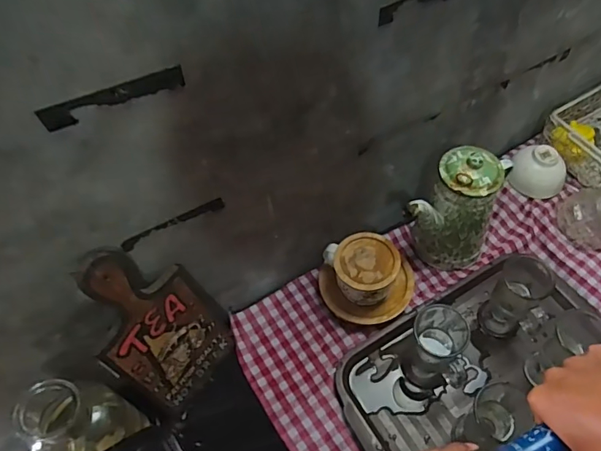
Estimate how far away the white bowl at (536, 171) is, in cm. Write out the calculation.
Edge pixels: (507, 175), (566, 175)
Real size ≈ 11.0 cm
Size in pixels = 566 − 507 = 59 px
Focal length ≈ 480 px
Distance from the camera = focal length × real size ÷ size in pixels = 480 × 11.0 ÷ 59 = 89.5 cm
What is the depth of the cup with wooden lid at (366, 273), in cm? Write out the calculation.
Edge pixels: (349, 235), (383, 300)
Real size ≈ 11.7 cm
Size in pixels = √((383 − 349)² + (300 − 235)²) = 73 px
Distance from the camera = focal length × real size ÷ size in pixels = 480 × 11.7 ÷ 73 = 76.9 cm
